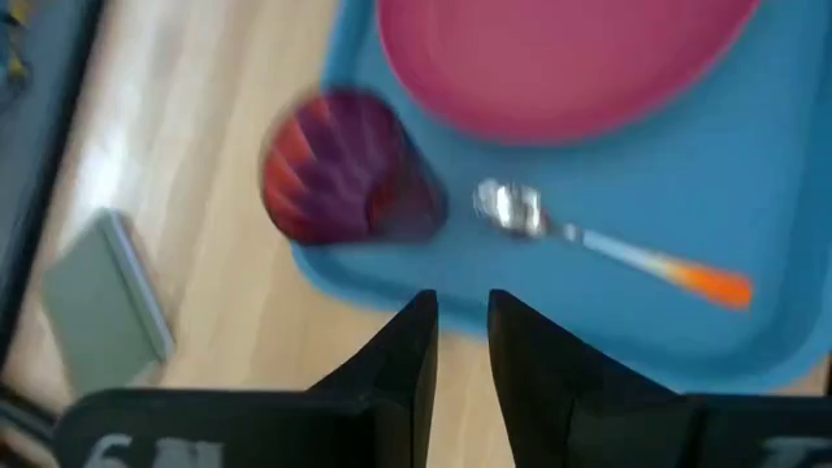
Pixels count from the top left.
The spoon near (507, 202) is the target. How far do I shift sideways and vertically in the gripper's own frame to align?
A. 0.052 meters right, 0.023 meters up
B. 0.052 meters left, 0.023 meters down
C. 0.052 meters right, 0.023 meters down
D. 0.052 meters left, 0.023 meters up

C. 0.052 meters right, 0.023 meters down

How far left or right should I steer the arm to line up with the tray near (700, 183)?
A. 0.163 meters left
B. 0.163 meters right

B. 0.163 meters right

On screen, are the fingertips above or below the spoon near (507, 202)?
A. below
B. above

A. below

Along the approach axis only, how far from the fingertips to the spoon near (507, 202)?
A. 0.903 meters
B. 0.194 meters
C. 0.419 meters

B. 0.194 meters

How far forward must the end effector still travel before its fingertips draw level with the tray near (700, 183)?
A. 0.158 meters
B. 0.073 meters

A. 0.158 meters

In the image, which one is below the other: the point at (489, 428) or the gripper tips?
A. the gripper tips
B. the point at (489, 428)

B. the point at (489, 428)

